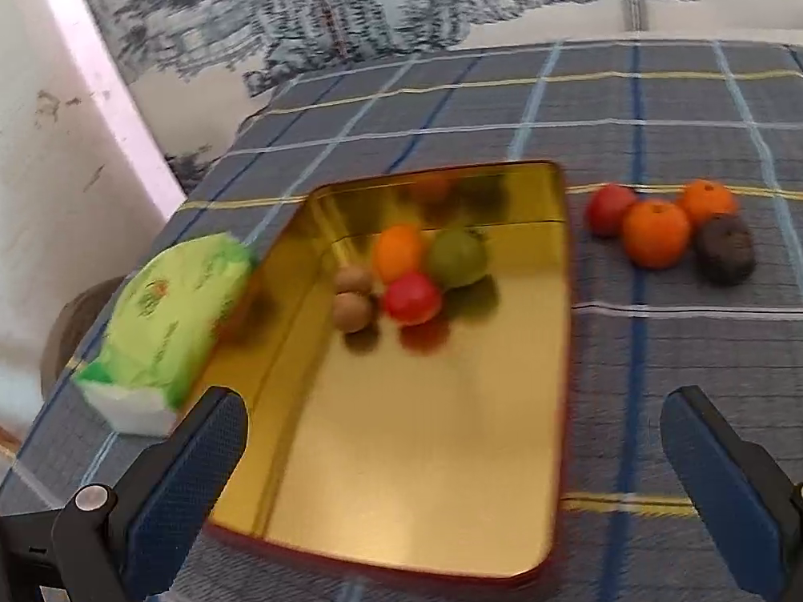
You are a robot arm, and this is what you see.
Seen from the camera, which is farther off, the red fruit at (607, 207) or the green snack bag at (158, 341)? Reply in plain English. the red fruit
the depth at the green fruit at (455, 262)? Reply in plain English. Somewhere near 0.280 m.
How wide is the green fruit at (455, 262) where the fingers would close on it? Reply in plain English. roughly 0.036 m
